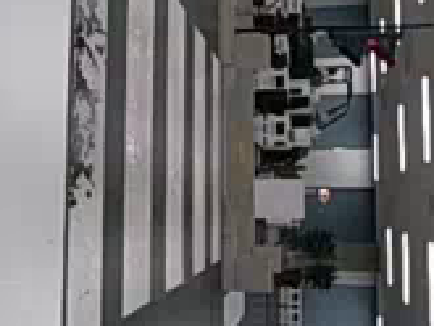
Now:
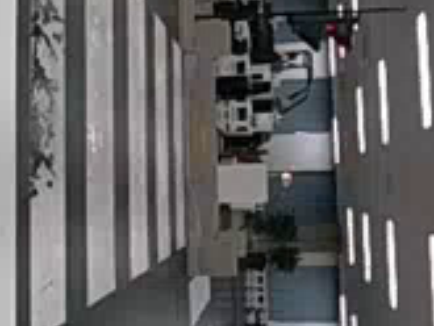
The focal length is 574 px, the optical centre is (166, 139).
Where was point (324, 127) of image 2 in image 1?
[364, 143]
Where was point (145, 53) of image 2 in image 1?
[185, 66]
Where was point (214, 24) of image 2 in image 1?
[254, 38]
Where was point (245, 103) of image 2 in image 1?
[284, 118]
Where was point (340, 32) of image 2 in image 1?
[382, 48]
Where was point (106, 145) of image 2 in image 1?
[144, 157]
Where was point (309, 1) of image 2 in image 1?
[350, 15]
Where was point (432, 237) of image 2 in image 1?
out of view
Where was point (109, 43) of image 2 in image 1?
[149, 55]
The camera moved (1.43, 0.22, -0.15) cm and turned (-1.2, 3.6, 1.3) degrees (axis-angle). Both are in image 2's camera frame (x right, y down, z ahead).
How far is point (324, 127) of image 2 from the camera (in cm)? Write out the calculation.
Match in image 1: (364, 143)
Lens distortion: small
Without the rotation = (364, 143) rotated by (1.2, -3.6, -1.3) degrees = (324, 127)
Disparity in x = 324 − 324 = 0 px, too small to triangulate
Depth by eye ≈ 1373.3 cm
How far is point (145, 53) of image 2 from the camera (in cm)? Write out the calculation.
Match in image 1: (185, 66)
Lens distortion: small
Without the rotation = (185, 66) rotated by (1.2, -3.6, -1.3) degrees = (147, 54)
Disparity in x = 147 − 145 = 2 px, too small to triangulate
Depth by eye ≈ 474.6 cm
